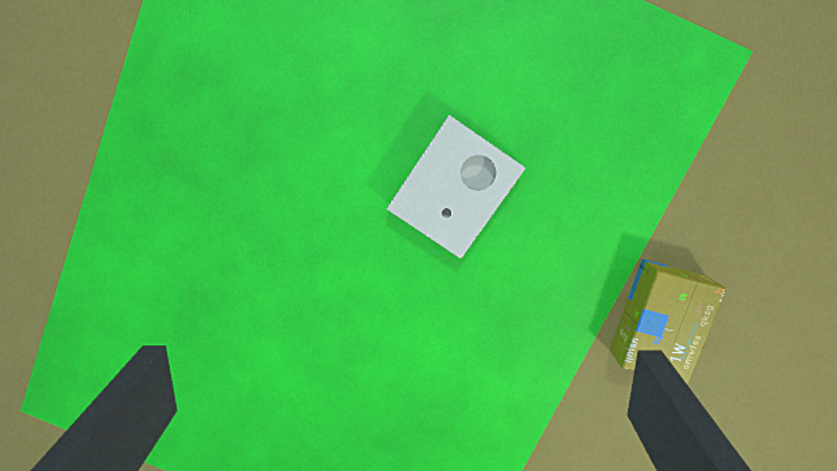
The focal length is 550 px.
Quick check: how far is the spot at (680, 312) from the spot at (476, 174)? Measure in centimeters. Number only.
14.0
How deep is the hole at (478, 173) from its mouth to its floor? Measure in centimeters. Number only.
0.9
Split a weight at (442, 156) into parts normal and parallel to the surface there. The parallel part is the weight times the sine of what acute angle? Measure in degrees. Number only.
0
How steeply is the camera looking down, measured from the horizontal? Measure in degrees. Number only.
77
